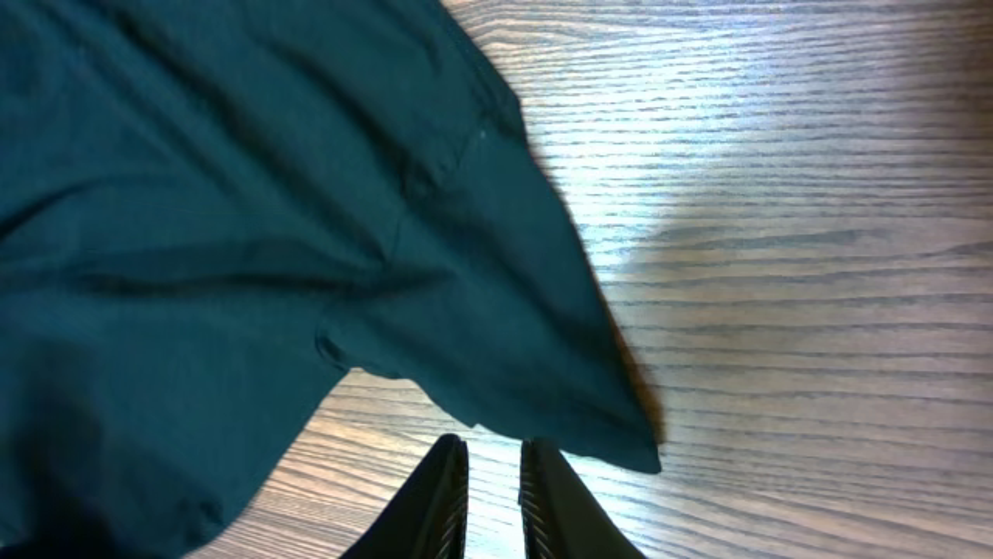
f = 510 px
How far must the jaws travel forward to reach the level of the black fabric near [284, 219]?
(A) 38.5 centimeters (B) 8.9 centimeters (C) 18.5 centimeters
(C) 18.5 centimeters

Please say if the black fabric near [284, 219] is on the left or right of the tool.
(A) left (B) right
(A) left

